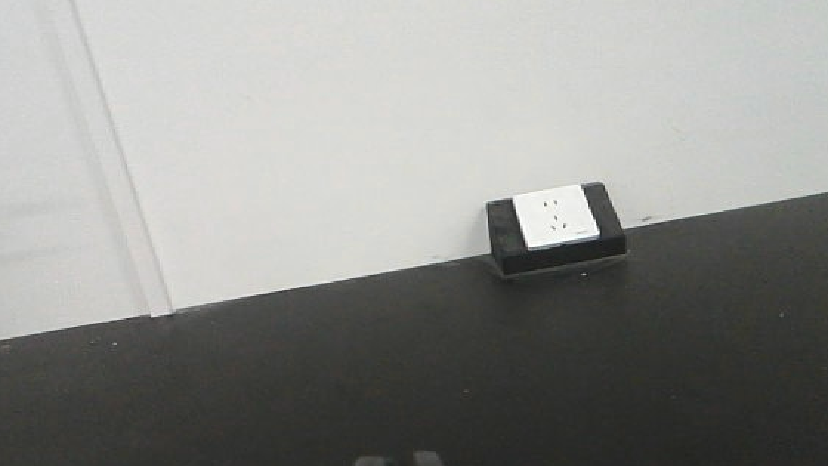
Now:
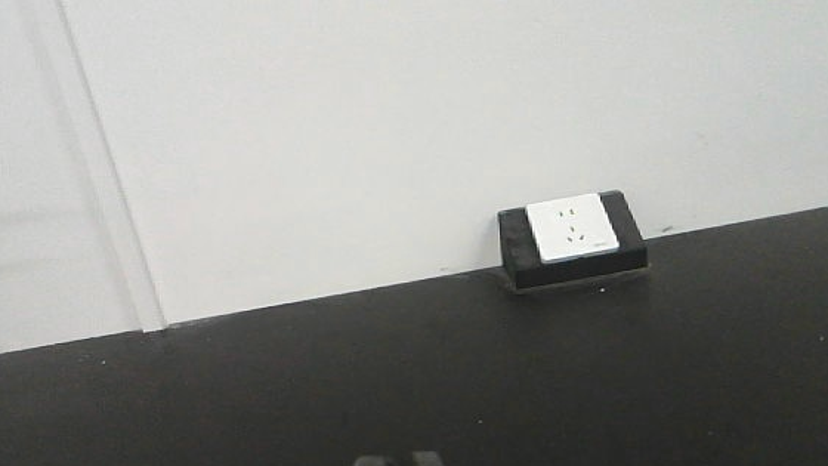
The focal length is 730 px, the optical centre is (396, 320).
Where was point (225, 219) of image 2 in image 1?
[229, 210]
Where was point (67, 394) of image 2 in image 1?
[82, 373]
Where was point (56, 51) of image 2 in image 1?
[70, 50]
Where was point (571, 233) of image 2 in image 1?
[555, 221]
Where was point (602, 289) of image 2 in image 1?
[584, 274]
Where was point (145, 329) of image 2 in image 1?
[153, 313]
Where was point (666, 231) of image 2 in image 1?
[644, 221]
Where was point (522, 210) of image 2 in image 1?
[509, 201]
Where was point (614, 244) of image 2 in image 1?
[595, 232]
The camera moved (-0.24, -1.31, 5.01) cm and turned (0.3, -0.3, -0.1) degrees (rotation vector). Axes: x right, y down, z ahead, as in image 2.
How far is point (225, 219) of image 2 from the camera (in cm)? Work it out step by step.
Match in image 1: (229, 210)
Lens distortion: small
Without the rotation = (229, 210) rotated by (-0.3, 0.3, 0.1) degrees = (233, 214)
Parallax in x = 233 - 225 = 8 px, too small to triangulate
Depth ≈ 84.3 cm
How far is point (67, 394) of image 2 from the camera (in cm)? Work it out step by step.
Match in image 1: (82, 373)
Lens distortion: small
Without the rotation = (82, 373) rotated by (-0.3, 0.3, 0.1) degrees = (86, 376)
Parallax in x = 86 - 67 = 19 px
Pixels from centre = 86 - 396 = -310 px
Depth = (focal length × move right - pixels from centre × move ahead) / parallax = (730 × (-0.24) - (-310) × 5.01) / 19 = (-175.2 - (-1553.1)) / 19 = 1377.9 / 19 = 72.5 cm
